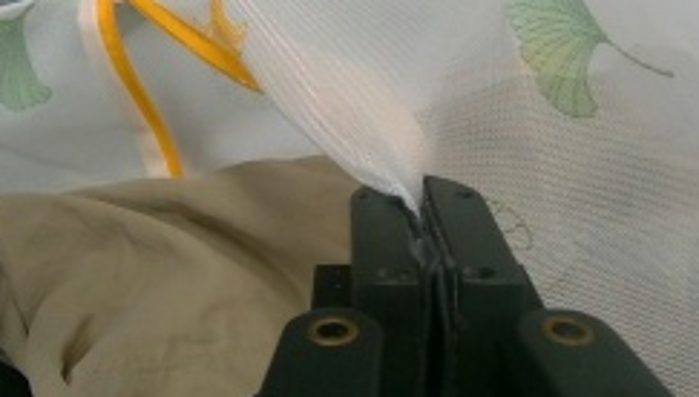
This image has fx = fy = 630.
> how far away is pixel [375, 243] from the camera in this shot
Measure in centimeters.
9.3
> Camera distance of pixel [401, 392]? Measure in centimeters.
8.2
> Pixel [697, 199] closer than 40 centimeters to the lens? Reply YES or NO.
YES
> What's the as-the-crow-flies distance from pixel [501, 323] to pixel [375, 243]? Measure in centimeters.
2.2
